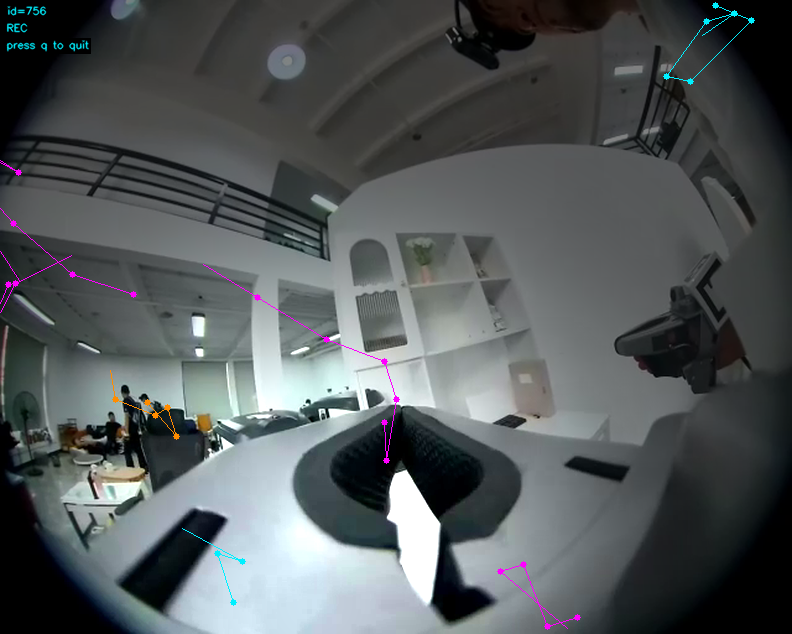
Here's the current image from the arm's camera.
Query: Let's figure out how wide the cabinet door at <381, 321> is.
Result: Approx. 32 cm.
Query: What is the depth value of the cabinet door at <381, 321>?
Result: Approx. 78 cm.
